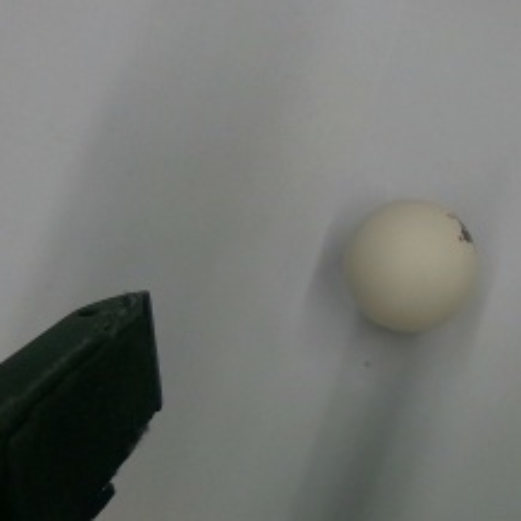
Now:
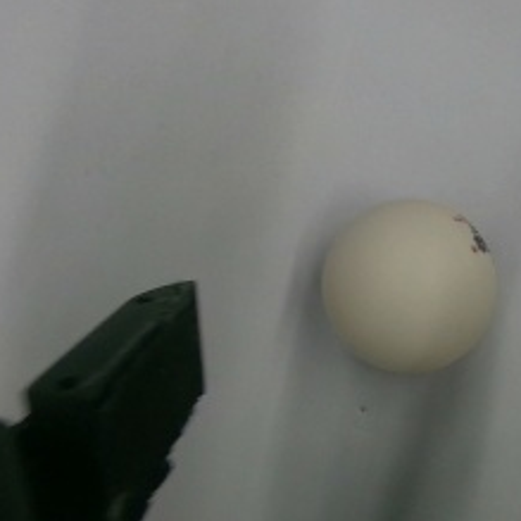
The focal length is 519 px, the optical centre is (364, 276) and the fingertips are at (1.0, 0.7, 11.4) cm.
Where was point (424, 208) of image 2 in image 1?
[422, 207]
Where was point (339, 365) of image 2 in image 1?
[351, 330]
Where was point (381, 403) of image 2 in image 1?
[384, 359]
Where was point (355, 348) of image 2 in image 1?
[364, 311]
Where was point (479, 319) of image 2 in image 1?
[460, 300]
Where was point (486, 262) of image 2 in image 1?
[470, 251]
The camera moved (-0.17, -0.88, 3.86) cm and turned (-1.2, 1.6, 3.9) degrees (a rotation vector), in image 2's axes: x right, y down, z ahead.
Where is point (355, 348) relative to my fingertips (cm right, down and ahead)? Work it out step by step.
Match in image 1: (364, 311)
Lens distortion: small
With the camera's turn undone = (364, 311) rotated by (1.2, -1.6, -3.9) degrees = (352, 301)
Disparity in y = 301 - 348 = -47 px
Pixels from centre = 301 - 276 = 25 px
Depth = (focal length * move down - pixels from centre * move ahead) / disparity = (519 * (-0.88) - 25 * 3.86) / (-47) = (-456.72 - 96.5) / (-47) = -553.22 / (-47) = 11.8 cm
Right of the camera = (x - centre x) * depth / focal length = (355 - 364) * 11.8 / 519 = -0.2 cm
Down from the camera = (y - centre y) * depth / focal length = (348 - 276) * 11.8 / 519 = 1.6 cm
Offset = (right, down, depth) - fingertips = (-0.2, 1.6, 11.8) - (1.0, 0.7, 11.4) = (-1.2, 0.9, 0.4) cm
Between the fingers? yes
